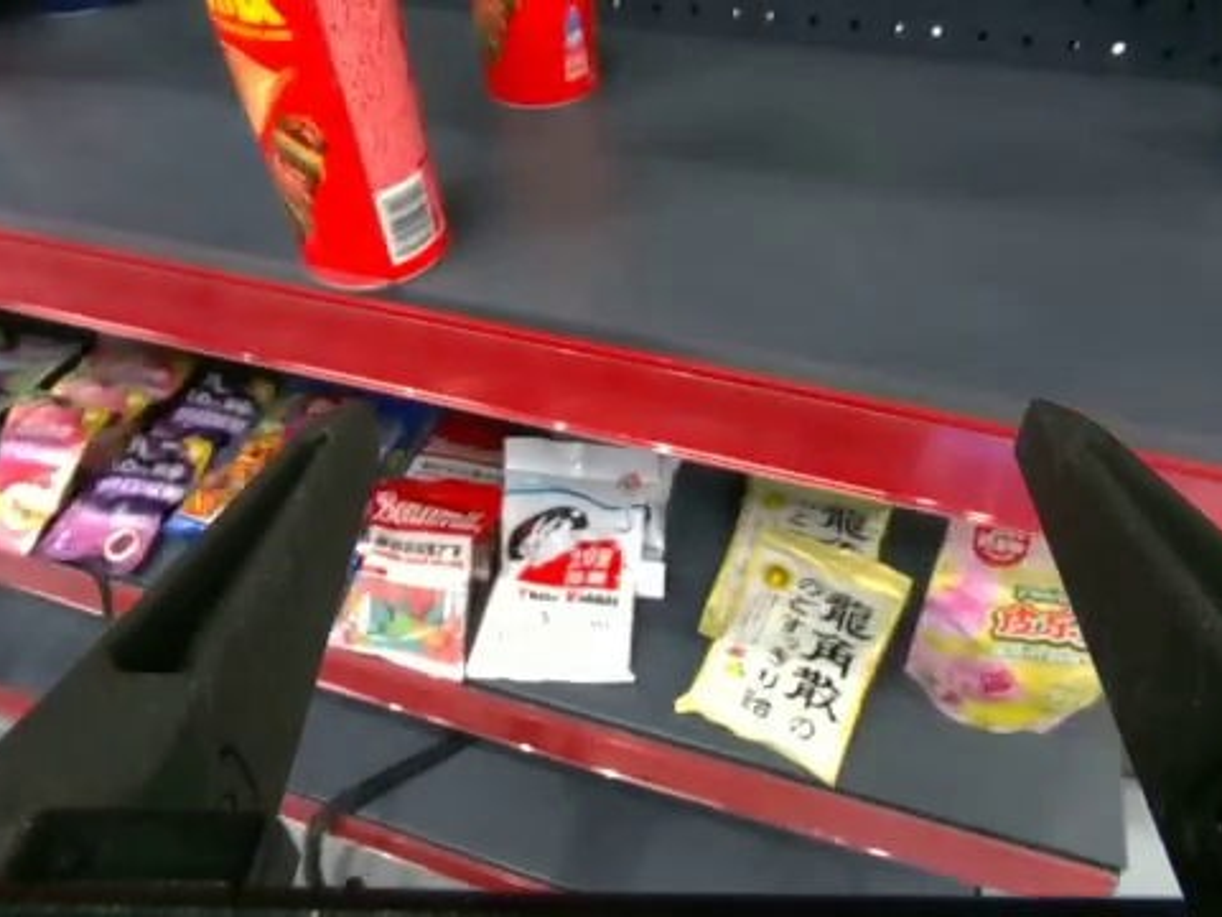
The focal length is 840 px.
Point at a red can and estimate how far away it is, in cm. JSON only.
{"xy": [316, 59], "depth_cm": 28.7}
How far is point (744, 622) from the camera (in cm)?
70.7
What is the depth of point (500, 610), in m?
0.720
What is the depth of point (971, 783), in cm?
65.4
